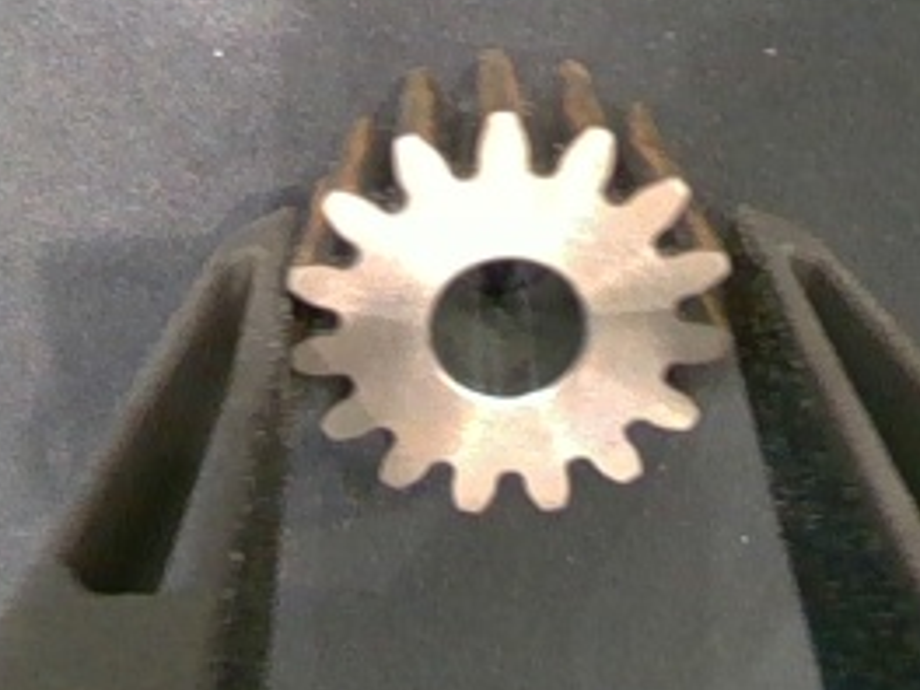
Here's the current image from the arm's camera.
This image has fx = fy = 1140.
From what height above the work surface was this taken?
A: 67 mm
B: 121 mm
B
